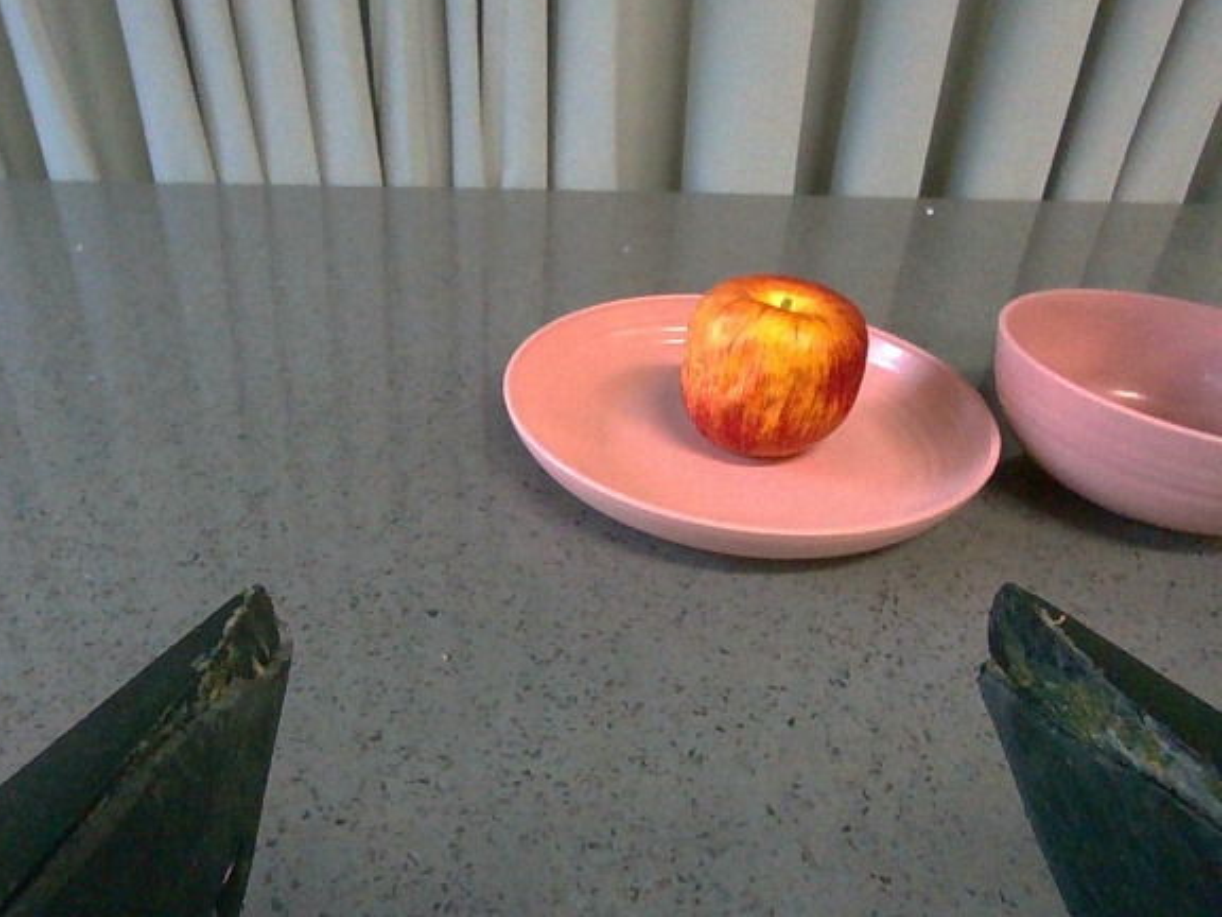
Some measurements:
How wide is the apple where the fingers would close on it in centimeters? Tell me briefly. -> Somewhere near 6.4cm.
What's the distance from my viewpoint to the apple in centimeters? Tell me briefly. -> 29.9cm from the camera.
